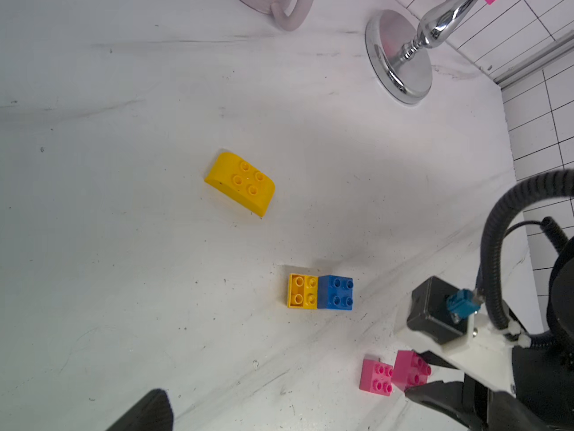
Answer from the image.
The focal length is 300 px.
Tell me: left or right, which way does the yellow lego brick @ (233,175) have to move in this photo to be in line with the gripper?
right
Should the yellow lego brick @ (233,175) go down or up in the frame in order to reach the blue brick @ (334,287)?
down
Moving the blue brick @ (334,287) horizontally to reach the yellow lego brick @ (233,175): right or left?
left
